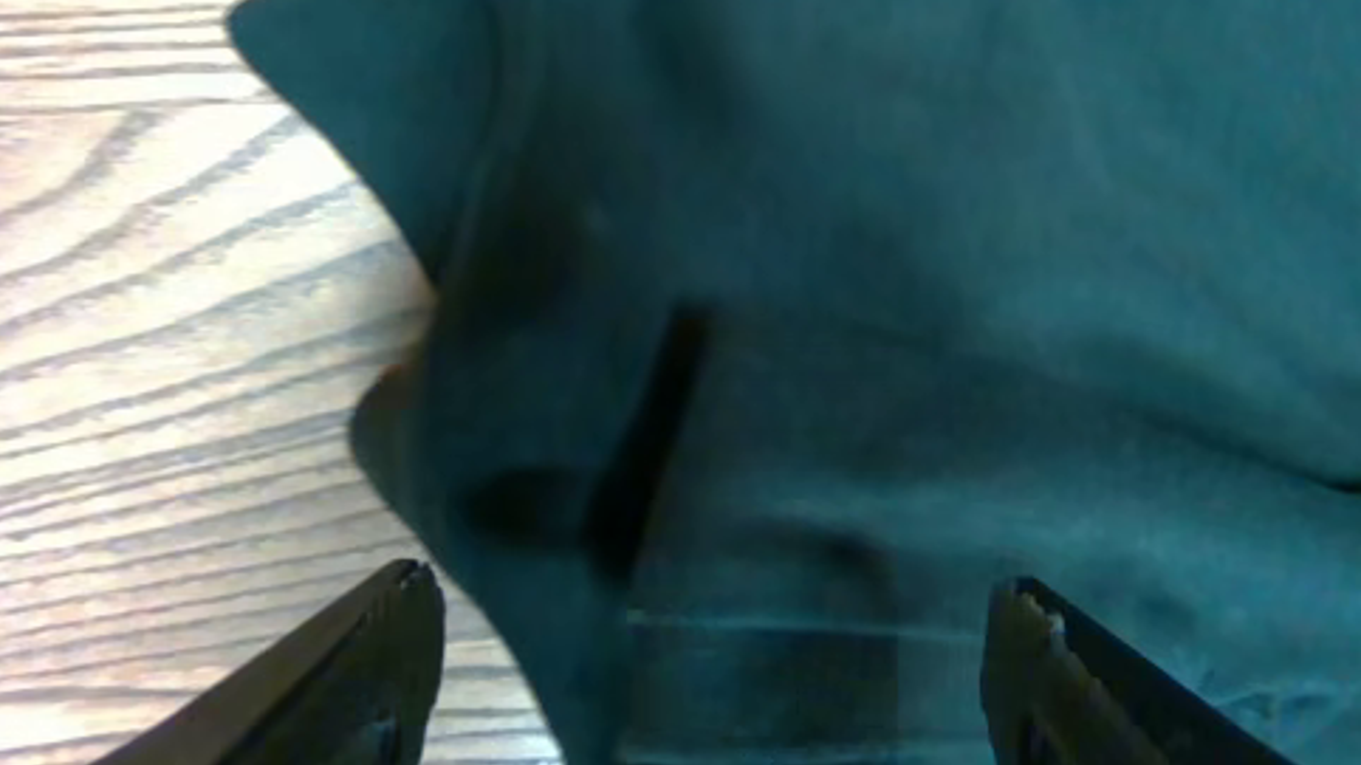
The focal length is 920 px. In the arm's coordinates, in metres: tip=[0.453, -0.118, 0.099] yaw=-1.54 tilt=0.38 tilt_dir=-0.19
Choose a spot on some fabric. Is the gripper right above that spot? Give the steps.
Fabric: at (978, 142)
Spot straight below the gripper: (677, 410)
Error right in the image ≈ 0.064 m
Error up in the image ≈ 0.056 m
Image right, in the arm's axes = (cos(yaw), sin(yaw)) = (cos(-1.54), sin(-1.54)) = (0.031, -1.000)
Image up, in the arm's axes = (-sin(yaw), cos(yaw)) = (1.000, 0.031)
Move = error right × image right + error up × image up = 0.064 × (0.031, -1.000) + 0.056 × (1.000, 0.031) = (0.058, -0.062) m
Target = tip + move = (0.453, -0.118) + (0.058, -0.062) = (0.511, -0.180) m
Length of the move = √(0.058² + (-0.062)²) = 0.085 m
Lined up (within 0.02 m)? 0.085 ≥ 0.02, so no
